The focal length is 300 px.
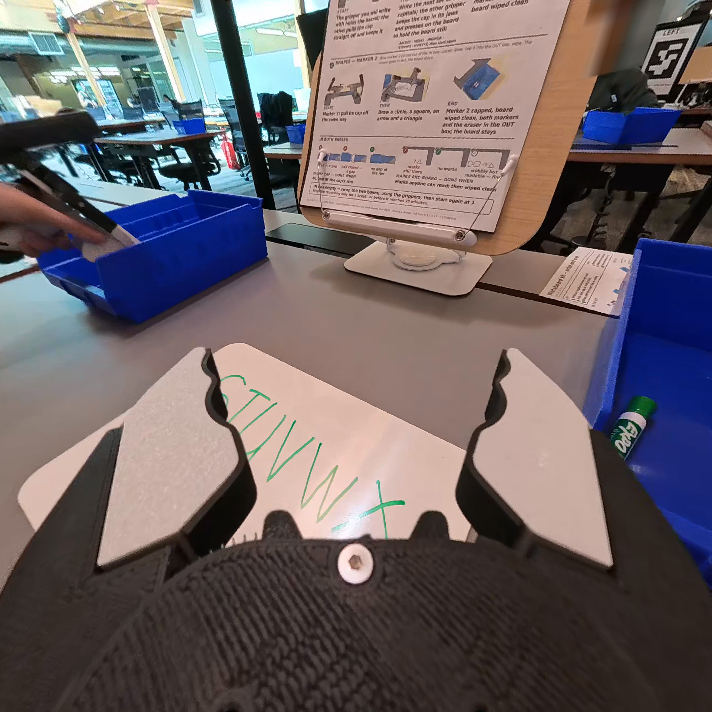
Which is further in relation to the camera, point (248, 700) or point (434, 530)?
point (434, 530)

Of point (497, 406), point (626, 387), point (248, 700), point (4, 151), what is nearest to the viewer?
point (248, 700)

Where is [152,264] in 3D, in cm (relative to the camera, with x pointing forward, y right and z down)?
(40.9, -27.9, -12.6)

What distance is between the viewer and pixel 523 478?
0.223 ft

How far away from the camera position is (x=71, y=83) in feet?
15.053

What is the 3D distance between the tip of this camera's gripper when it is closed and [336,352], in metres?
0.216

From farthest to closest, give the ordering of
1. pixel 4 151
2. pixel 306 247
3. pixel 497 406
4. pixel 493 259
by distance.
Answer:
pixel 306 247
pixel 493 259
pixel 4 151
pixel 497 406

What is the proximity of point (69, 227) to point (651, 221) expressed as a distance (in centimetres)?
367.4

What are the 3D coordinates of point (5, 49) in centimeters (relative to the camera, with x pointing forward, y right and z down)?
(415.3, -487.5, -425.6)

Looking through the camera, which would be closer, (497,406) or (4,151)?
(497,406)

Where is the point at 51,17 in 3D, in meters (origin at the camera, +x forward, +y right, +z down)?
(4.285, -4.370, -4.860)

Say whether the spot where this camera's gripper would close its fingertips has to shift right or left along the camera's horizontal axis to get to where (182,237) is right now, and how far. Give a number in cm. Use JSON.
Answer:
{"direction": "left", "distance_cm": 25.1}

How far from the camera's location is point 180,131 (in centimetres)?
298.8

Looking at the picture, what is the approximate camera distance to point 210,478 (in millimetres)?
68

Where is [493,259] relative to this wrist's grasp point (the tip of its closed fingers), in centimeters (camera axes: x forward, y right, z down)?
(38.1, 24.2, -16.2)

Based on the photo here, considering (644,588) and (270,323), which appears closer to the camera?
(644,588)

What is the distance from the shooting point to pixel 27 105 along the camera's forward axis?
4.312 meters

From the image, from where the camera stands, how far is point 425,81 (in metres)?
0.350

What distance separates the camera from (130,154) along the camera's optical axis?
10.117 ft

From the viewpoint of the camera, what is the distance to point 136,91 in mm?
4752

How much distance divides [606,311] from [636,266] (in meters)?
0.143

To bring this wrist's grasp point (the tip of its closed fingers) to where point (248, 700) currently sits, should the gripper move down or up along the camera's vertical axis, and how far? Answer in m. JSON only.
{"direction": "down", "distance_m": 0.050}

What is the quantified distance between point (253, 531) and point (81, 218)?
0.428 m

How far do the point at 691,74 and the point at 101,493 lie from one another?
440.7cm

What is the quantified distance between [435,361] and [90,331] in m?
0.474

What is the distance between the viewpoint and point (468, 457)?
7.4 cm

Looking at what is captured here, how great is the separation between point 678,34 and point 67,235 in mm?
2770
